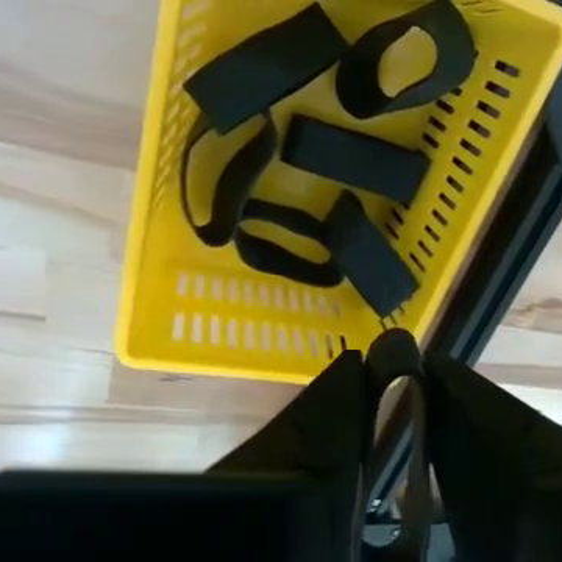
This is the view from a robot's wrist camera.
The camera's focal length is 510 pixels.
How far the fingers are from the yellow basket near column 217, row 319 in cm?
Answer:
12.1 cm
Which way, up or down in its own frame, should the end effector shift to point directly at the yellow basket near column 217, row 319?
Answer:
down
